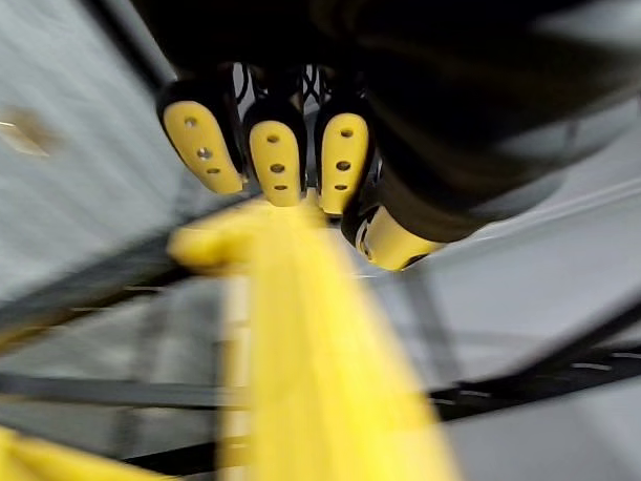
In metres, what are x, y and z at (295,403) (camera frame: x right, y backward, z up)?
(-0.009, -0.114, -0.059)

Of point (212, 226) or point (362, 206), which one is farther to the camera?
point (212, 226)

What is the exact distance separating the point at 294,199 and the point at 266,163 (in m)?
0.020

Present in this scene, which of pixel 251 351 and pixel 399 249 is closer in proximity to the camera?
pixel 399 249

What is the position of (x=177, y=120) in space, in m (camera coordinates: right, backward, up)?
(-0.035, -0.079, 0.029)

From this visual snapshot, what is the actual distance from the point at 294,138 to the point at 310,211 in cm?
10.9

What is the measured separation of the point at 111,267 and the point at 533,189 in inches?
10.10

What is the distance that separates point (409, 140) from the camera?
62 mm

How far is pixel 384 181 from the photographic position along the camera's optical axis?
0.256ft

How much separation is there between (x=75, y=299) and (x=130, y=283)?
4.4 centimetres

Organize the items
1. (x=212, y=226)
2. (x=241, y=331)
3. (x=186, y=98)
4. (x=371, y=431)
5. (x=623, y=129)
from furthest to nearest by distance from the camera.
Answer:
(x=212, y=226), (x=241, y=331), (x=371, y=431), (x=186, y=98), (x=623, y=129)

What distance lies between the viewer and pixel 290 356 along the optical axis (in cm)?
12.7

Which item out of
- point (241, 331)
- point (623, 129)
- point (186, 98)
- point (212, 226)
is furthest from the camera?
point (212, 226)

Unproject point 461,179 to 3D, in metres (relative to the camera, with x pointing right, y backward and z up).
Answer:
(0.027, -0.061, 0.012)

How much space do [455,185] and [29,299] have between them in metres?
0.302

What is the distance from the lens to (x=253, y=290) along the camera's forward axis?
0.532 feet

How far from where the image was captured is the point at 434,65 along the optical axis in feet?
0.164

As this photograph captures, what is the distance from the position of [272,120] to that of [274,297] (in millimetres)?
93

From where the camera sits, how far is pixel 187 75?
0.248ft

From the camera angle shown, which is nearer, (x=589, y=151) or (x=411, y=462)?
(x=589, y=151)

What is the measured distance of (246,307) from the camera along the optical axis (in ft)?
0.516

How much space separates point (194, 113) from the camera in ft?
0.253

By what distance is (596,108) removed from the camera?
0.154ft
